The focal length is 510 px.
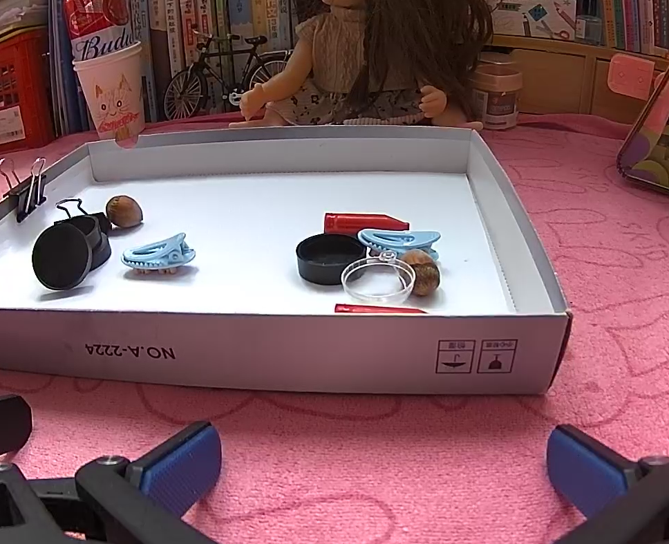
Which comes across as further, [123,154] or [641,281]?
[123,154]

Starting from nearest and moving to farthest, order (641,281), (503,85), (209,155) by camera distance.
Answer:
(641,281), (209,155), (503,85)

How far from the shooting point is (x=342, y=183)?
341 mm

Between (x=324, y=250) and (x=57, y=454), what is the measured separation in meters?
0.15

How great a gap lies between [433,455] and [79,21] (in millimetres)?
511

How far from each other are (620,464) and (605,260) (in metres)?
0.19

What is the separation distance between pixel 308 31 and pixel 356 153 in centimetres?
16.6

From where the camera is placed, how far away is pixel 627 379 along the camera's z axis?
172 mm

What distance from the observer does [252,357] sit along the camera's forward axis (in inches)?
6.66

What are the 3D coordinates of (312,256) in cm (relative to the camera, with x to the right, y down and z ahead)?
(-1.0, -0.8, 24.2)

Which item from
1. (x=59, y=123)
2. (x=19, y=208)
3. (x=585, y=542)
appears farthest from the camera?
(x=59, y=123)

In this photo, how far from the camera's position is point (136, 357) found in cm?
17.5

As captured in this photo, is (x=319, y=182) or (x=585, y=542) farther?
(x=319, y=182)

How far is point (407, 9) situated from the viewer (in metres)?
0.36

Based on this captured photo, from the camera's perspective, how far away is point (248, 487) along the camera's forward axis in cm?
14.5

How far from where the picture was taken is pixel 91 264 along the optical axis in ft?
0.83

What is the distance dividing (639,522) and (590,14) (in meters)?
0.54

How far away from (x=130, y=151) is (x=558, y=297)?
33.1cm

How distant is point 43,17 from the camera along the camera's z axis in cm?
50.0

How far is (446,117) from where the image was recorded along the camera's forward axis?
40.7cm

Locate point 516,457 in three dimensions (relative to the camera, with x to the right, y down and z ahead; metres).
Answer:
(0.057, 0.058, 0.147)

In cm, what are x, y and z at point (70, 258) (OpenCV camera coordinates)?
(-13.4, -0.9, 23.7)

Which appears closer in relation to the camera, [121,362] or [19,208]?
[121,362]
